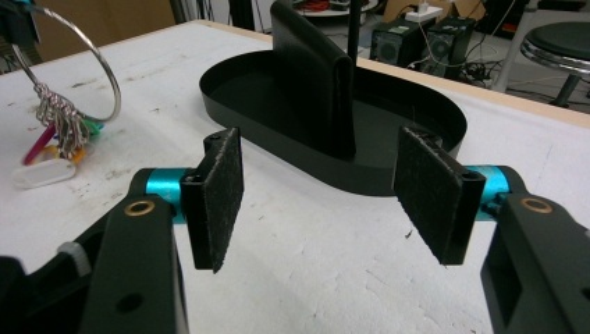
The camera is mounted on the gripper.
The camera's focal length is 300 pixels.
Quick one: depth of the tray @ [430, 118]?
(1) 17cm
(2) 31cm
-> 2
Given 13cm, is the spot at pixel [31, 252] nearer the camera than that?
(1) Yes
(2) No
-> 2
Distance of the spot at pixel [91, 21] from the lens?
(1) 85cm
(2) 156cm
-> 2
